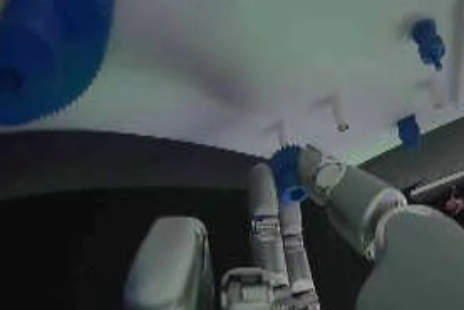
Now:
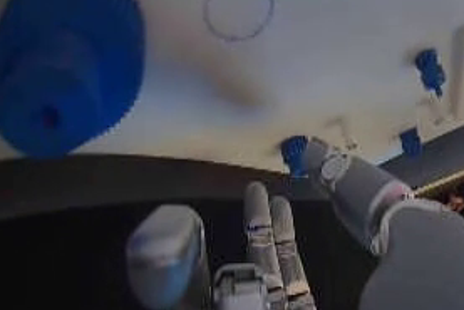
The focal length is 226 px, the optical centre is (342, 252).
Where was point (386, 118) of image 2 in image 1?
[381, 100]
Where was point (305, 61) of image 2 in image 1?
[289, 26]
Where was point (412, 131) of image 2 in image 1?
[411, 118]
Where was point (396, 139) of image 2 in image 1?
[393, 127]
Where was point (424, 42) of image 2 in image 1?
[421, 11]
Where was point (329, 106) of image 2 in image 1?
[318, 83]
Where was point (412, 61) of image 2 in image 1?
[409, 32]
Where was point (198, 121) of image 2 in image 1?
[175, 96]
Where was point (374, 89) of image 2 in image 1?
[367, 65]
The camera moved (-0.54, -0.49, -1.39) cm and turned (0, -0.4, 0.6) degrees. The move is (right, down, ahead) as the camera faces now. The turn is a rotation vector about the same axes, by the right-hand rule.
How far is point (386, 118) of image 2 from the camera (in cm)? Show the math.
Match in image 1: (381, 100)
Lens distortion: too large to triangulate
Depth: about 17.2 cm
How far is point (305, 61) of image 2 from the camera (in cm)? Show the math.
Match in image 1: (289, 26)
Lens distortion: too large to triangulate
Depth: about 8.9 cm
